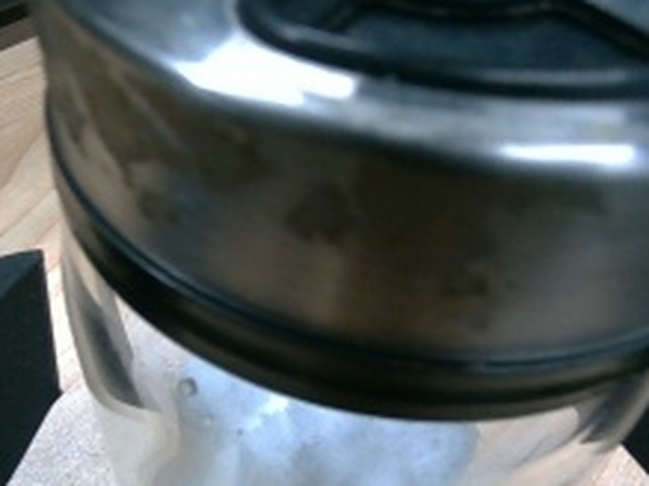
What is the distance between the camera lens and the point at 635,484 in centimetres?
12.5

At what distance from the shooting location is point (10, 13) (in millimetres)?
220

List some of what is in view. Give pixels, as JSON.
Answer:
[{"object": "steel-lidded jar", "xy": [380, 371]}]

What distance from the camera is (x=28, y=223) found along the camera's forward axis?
0.150 meters

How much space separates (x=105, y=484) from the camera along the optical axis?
0.110m
